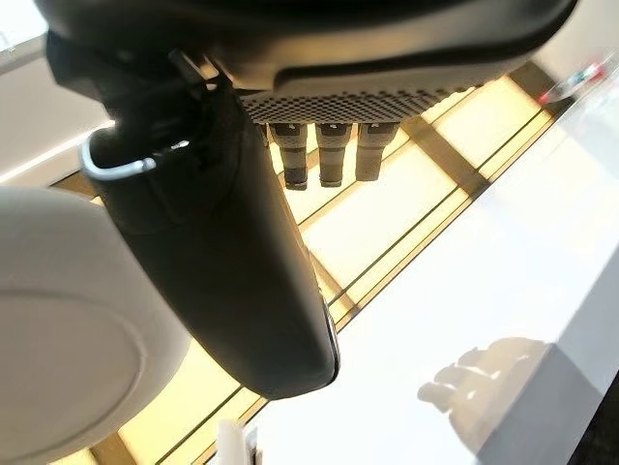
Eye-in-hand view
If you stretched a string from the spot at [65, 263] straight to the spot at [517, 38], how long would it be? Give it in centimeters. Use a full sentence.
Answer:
In the real scene, the spot at [65, 263] and the spot at [517, 38] are separated by 20.6 cm, point to point.
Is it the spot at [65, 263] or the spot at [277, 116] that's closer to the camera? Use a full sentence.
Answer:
In the comparison between the spot at [65, 263] and the spot at [277, 116], the closer to the camera is the spot at [277, 116].
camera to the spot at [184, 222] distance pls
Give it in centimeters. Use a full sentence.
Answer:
The distance between the lens and the spot at [184, 222] is 4.9 cm.
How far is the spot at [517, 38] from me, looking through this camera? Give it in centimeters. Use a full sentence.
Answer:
From the viewpoint of this photo, the spot at [517, 38] is 4.2 cm away.
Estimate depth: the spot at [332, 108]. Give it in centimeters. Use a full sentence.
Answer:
Looking through the camera, the spot at [332, 108] is about 6.7 cm away.
